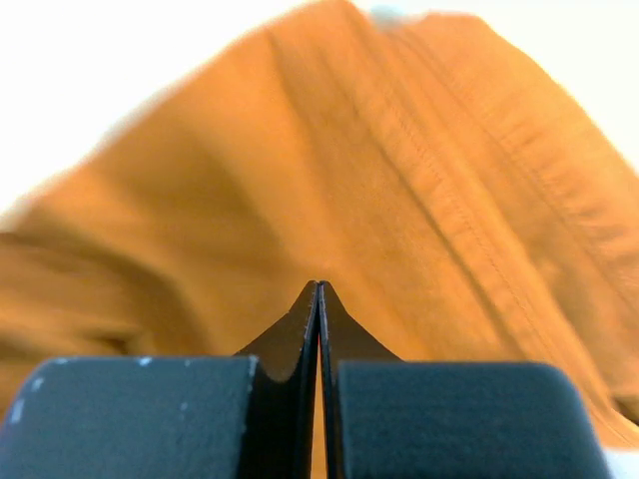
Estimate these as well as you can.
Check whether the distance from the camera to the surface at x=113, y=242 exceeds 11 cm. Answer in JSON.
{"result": true}
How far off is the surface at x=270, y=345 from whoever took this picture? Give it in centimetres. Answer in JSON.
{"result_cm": 8.5}
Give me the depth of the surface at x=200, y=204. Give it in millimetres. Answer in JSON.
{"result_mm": 209}
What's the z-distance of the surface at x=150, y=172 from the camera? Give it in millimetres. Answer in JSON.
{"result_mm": 204}
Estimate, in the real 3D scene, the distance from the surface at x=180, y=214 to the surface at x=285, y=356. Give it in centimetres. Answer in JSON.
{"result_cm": 15.2}
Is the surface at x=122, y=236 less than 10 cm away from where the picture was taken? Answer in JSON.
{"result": false}
